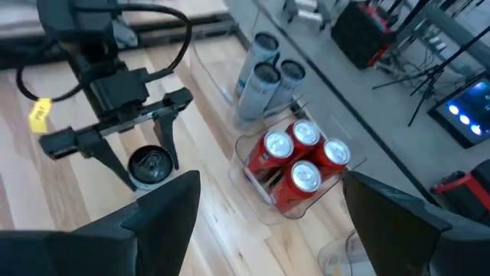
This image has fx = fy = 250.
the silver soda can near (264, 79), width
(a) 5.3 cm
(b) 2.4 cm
(a) 5.3 cm
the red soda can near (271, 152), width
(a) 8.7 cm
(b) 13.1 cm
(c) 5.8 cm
(c) 5.8 cm
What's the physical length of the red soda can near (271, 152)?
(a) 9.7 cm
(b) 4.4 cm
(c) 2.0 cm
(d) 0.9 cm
(a) 9.7 cm
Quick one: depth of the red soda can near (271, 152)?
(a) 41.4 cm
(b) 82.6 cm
(a) 41.4 cm
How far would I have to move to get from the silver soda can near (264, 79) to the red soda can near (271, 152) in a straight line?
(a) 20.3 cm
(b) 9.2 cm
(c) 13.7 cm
(c) 13.7 cm
